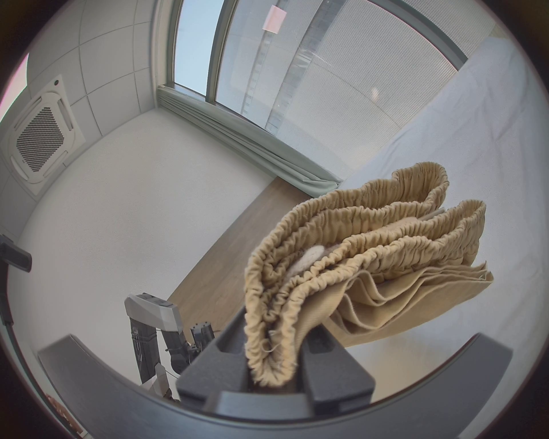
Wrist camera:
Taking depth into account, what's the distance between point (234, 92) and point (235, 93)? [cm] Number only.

1.2

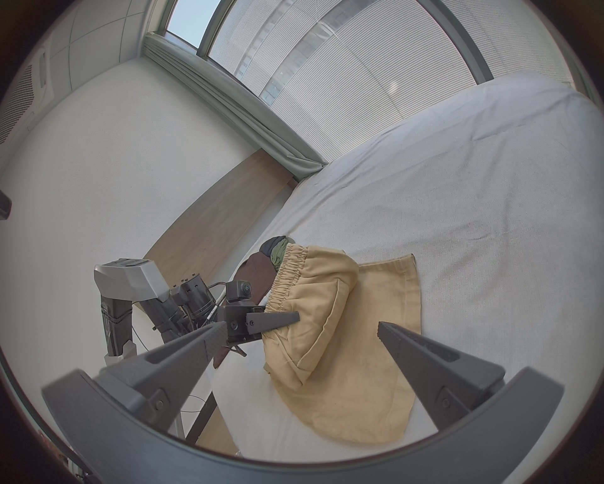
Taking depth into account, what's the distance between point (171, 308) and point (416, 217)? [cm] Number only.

47.7

